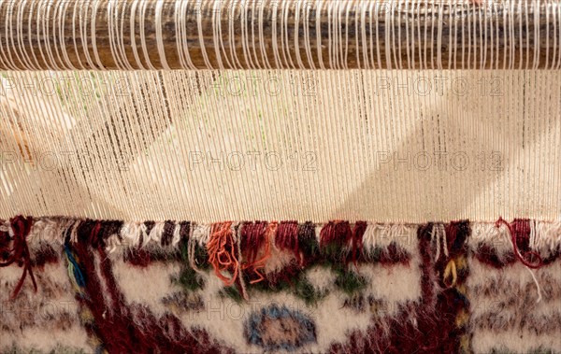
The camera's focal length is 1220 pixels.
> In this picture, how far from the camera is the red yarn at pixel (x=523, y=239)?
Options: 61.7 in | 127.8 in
61.7 in
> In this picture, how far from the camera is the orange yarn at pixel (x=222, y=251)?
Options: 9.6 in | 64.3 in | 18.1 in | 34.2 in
64.3 in
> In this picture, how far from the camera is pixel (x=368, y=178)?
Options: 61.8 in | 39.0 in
61.8 in
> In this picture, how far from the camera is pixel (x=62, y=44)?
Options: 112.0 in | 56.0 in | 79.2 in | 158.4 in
56.0 in
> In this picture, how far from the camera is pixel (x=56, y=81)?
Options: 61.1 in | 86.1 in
61.1 in
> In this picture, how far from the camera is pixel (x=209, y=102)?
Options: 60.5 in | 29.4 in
60.5 in
